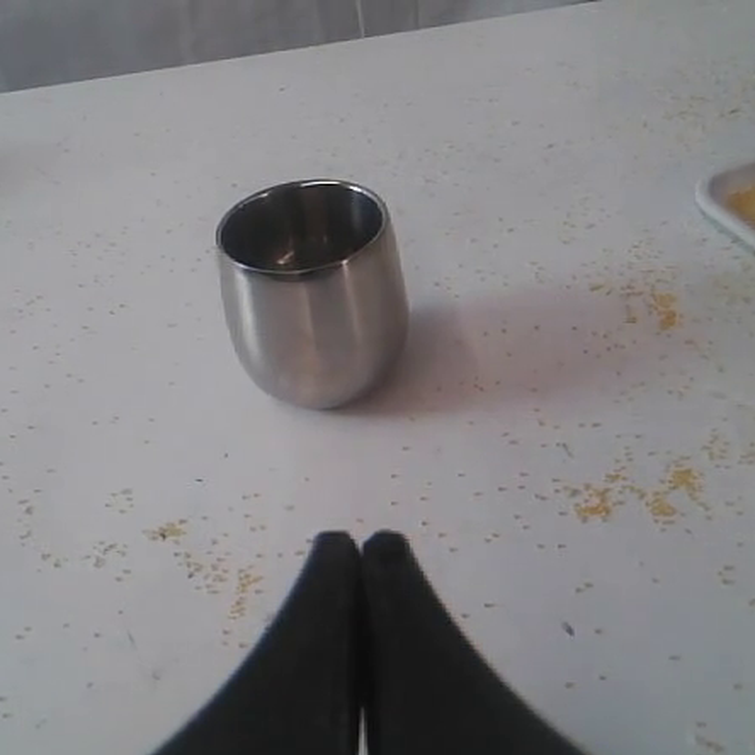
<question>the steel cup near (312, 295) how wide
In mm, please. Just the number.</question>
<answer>72</answer>
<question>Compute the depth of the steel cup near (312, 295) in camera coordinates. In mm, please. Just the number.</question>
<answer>305</answer>
